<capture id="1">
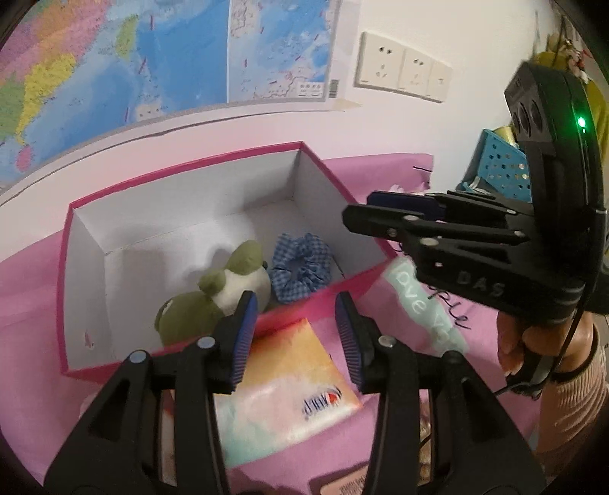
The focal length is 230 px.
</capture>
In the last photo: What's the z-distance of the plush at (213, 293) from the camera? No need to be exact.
18 centimetres
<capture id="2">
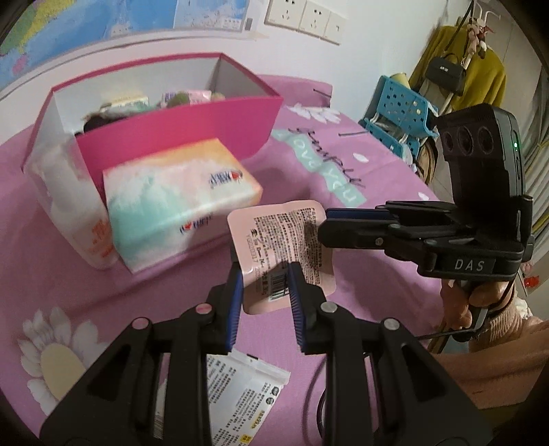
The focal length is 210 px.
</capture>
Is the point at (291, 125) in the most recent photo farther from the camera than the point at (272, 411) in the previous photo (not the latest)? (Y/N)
Y
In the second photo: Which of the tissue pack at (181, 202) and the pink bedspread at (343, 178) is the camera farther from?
The pink bedspread
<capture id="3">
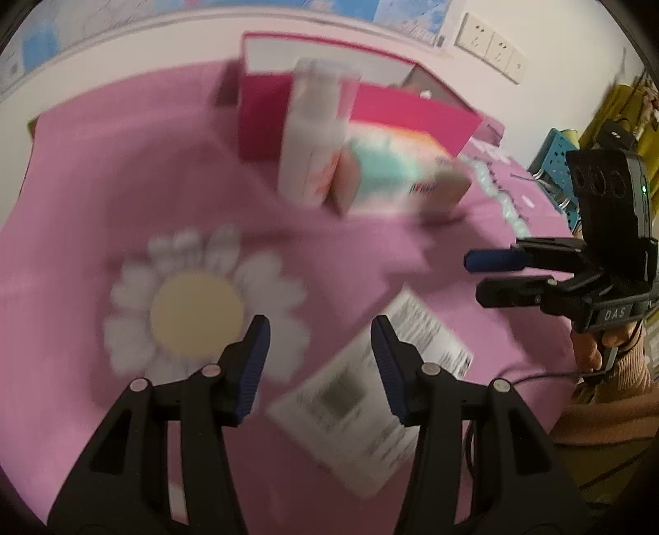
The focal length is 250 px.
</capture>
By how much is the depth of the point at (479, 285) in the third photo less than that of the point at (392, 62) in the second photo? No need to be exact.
43 centimetres
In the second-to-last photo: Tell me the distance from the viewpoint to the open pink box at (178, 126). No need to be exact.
17 centimetres
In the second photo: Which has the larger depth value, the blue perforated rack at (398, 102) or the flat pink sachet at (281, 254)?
The blue perforated rack
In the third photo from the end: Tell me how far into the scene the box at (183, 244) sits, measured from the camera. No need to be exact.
26 centimetres
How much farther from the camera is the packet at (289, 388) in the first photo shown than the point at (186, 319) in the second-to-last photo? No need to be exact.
7 centimetres
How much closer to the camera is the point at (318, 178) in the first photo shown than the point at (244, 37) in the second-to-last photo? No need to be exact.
4 centimetres
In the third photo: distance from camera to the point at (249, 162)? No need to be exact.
23 centimetres
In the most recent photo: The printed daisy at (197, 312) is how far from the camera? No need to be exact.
14 centimetres
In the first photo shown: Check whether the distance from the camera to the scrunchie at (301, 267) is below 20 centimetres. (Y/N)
N
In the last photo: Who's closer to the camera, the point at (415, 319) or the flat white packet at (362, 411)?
The flat white packet at (362, 411)
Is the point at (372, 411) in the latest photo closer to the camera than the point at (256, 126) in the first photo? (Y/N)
Y
